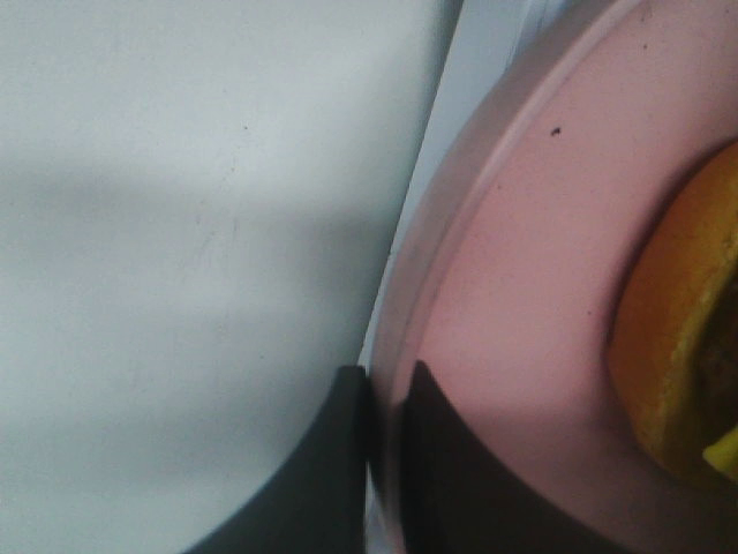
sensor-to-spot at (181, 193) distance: 7in
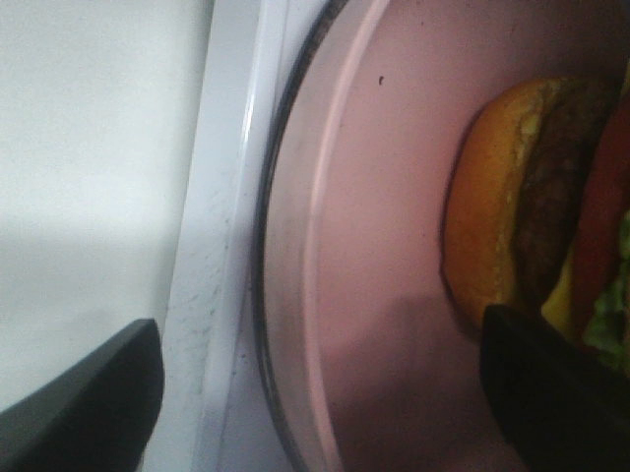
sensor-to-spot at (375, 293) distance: 6in
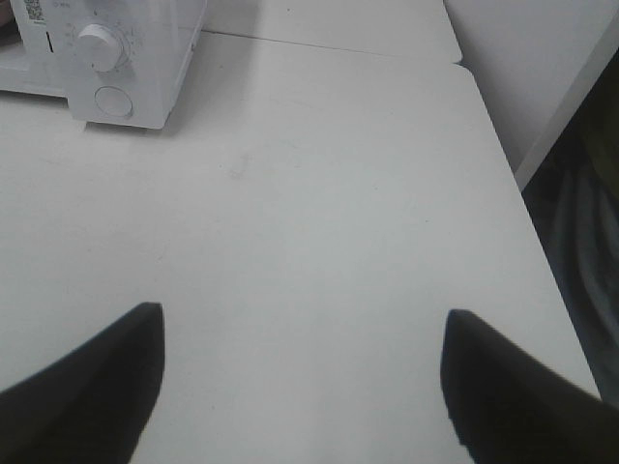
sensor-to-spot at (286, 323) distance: 16in
